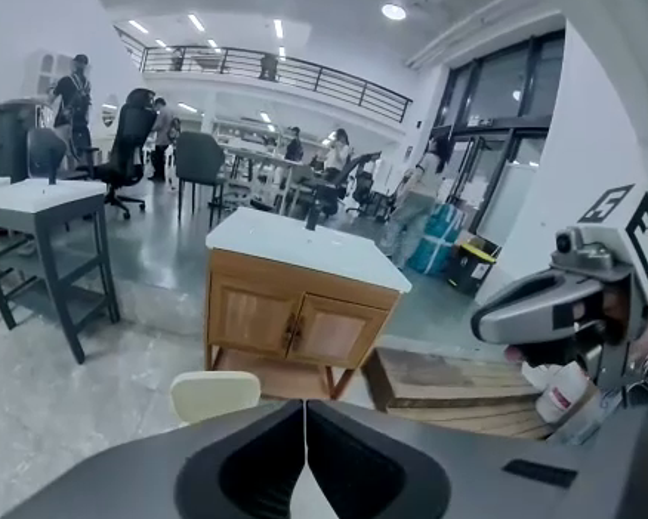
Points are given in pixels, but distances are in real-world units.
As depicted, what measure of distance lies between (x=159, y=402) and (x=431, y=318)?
1866mm

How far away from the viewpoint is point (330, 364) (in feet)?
2.450

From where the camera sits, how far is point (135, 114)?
1.300 meters

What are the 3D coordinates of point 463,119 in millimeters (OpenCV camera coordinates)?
(2962, -3033, 4066)

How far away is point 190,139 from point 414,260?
108.32 inches

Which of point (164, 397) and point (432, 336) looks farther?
point (432, 336)

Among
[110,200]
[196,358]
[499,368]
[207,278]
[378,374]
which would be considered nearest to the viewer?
[207,278]

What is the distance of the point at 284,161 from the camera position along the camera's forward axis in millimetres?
1984

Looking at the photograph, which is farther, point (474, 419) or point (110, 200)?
point (110, 200)

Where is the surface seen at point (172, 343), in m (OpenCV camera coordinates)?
(-0.833, 0.448, 1.003)

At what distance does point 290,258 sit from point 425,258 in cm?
252.3

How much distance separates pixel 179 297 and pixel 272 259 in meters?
0.760

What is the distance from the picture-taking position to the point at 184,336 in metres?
1.081

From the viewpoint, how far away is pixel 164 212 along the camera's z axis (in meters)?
2.002

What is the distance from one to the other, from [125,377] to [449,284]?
326.9cm

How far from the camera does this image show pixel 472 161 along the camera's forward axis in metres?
3.724

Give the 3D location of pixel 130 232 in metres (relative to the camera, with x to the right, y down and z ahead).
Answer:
(-1.507, -0.261, 1.405)

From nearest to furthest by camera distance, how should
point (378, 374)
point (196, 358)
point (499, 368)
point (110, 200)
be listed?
point (196, 358)
point (378, 374)
point (499, 368)
point (110, 200)

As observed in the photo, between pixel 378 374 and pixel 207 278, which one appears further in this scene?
pixel 378 374

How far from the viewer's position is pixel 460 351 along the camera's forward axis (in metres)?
1.364

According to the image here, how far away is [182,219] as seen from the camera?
194.1cm

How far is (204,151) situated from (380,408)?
216.8 centimetres

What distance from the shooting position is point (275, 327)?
65.4cm
